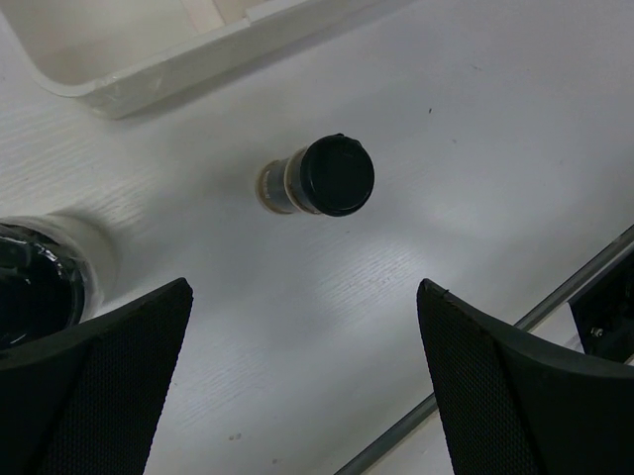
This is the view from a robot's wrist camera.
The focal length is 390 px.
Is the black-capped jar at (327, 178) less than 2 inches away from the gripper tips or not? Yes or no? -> no
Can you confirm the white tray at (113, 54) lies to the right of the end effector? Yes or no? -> no
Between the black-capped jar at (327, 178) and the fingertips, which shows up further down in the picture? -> the fingertips
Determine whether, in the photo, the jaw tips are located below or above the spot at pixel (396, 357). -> above
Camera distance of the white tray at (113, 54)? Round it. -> 10 inches
